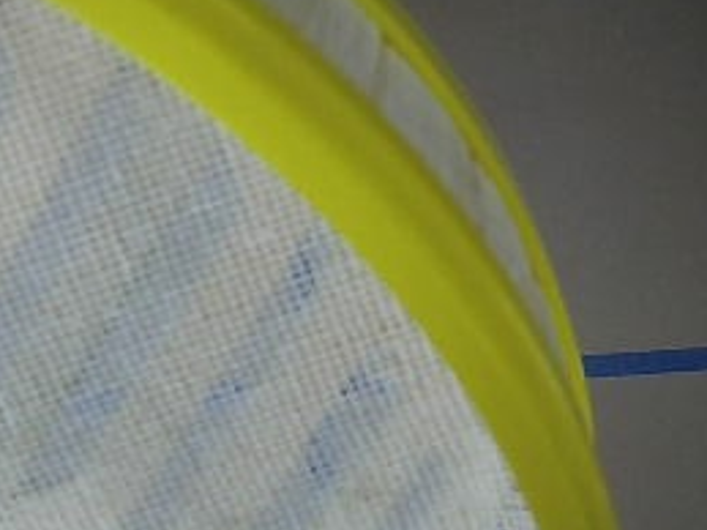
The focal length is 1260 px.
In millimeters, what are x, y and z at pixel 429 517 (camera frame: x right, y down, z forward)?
(10, 33, 165)

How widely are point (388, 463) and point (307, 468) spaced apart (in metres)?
0.01

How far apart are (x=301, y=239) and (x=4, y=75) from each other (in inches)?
1.49

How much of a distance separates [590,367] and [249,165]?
35.8 centimetres

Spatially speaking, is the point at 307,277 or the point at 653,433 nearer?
the point at 307,277

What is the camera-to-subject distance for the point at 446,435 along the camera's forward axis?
159mm

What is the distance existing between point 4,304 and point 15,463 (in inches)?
0.86

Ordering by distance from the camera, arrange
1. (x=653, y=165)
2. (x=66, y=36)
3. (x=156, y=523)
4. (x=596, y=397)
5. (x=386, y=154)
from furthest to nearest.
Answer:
(x=596, y=397)
(x=653, y=165)
(x=156, y=523)
(x=66, y=36)
(x=386, y=154)

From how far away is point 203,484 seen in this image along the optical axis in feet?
0.55

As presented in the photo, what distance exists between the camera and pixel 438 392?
6.18 inches

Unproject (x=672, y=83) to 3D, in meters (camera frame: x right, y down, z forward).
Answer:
(0.114, -0.065, 0.441)

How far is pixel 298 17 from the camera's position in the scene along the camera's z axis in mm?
120

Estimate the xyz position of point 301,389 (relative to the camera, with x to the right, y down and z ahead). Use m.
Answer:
(-0.006, 0.015, 0.161)

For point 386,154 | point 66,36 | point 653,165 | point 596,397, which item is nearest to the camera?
point 386,154

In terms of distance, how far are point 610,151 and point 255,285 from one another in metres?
0.32

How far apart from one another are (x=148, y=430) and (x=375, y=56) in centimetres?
6.1

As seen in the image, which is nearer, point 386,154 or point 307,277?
point 386,154

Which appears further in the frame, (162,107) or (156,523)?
(156,523)

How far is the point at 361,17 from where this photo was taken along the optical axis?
0.14 meters

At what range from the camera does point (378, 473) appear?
16.4 cm

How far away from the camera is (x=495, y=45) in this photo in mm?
441

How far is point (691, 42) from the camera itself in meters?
0.43

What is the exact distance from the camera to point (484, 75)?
445mm
